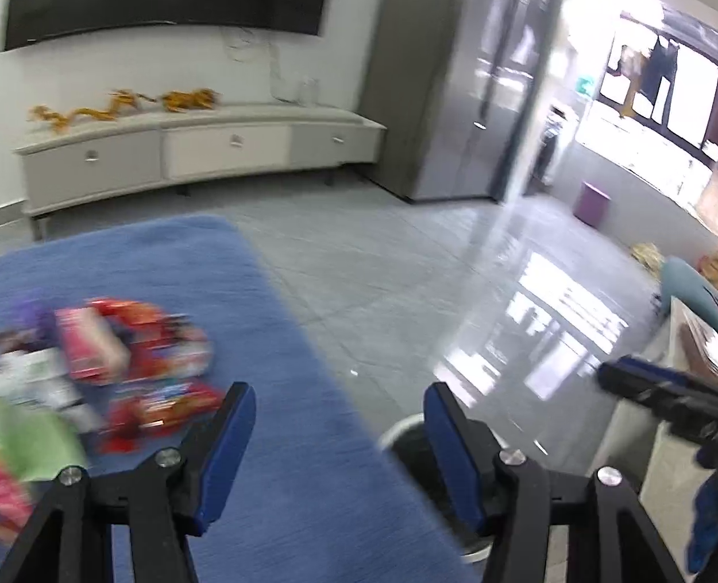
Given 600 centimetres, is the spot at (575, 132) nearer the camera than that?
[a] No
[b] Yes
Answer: b
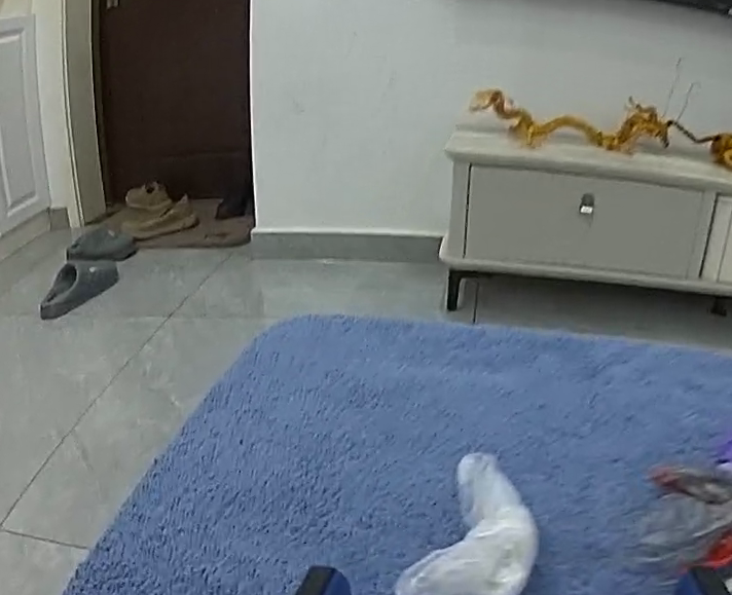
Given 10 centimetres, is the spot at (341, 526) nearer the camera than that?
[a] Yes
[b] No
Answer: b
